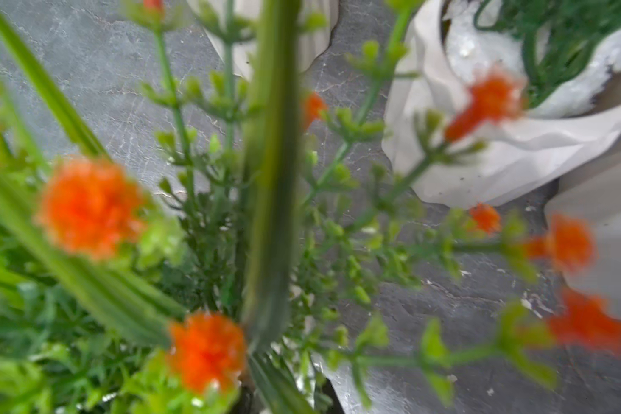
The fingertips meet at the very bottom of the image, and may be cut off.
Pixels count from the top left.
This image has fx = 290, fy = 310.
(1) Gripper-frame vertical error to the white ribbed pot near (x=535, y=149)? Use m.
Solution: up by 0.072
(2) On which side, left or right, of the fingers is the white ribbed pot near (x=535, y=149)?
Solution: right
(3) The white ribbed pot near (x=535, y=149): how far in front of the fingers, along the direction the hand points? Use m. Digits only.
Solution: 0.040
